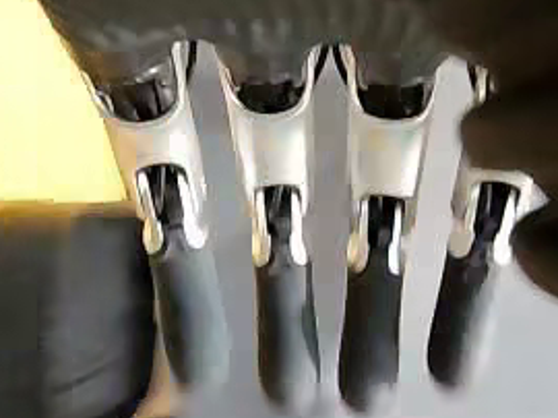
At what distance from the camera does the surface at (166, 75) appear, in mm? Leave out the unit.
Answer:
120
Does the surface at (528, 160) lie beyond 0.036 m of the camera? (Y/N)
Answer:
Y
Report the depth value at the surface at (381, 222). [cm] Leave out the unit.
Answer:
13.9
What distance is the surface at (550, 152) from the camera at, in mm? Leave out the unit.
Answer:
59
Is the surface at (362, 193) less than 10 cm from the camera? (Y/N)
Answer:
N
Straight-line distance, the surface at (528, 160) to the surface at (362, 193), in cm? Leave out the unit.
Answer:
7.4
